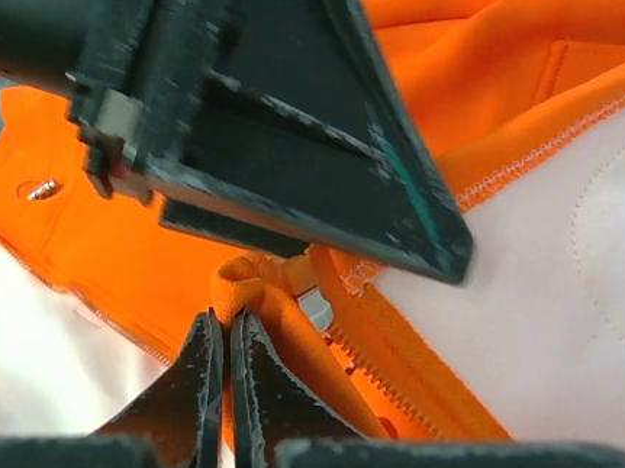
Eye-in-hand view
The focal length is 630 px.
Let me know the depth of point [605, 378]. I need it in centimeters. The camera is 19.6 centimeters from point [605, 378].
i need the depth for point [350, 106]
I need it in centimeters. About 15.2 centimeters.
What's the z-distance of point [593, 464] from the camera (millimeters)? Roughly 35 millimeters from the viewpoint.
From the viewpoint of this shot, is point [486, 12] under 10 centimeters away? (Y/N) N
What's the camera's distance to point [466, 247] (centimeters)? The depth is 16.4 centimeters.
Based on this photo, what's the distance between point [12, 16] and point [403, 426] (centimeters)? ~14.3 centimeters
